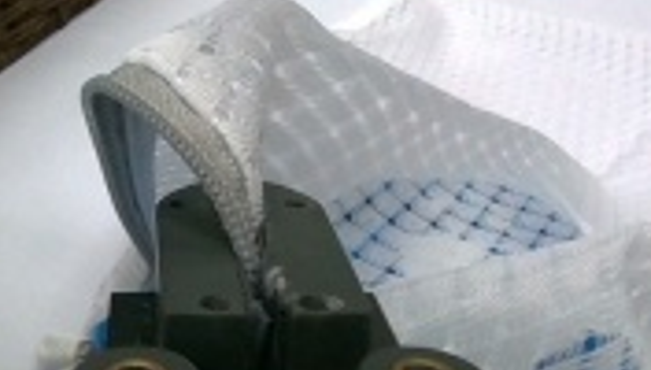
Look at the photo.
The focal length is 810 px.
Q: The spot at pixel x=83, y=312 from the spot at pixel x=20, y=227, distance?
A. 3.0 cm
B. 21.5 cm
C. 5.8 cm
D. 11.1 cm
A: C
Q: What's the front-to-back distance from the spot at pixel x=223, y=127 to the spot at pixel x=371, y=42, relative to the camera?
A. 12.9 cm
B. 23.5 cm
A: B
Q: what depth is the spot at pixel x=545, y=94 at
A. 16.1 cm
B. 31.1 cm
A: B
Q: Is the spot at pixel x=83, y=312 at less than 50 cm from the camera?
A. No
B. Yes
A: B
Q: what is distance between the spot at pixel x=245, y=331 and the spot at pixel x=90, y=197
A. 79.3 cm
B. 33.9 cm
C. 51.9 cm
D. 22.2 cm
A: D
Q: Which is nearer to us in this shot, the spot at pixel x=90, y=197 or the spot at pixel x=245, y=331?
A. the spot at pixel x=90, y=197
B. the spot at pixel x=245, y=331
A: B
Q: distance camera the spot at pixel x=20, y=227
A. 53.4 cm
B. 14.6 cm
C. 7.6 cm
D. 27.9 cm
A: D
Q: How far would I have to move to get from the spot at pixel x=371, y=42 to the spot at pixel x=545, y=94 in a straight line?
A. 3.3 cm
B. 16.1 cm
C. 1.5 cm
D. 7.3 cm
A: D
